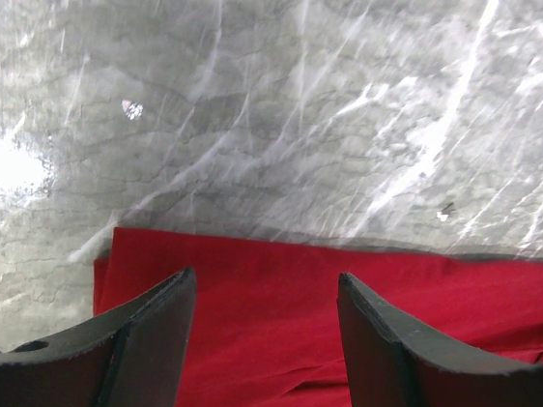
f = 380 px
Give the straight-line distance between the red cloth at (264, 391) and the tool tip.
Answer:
10.8 cm
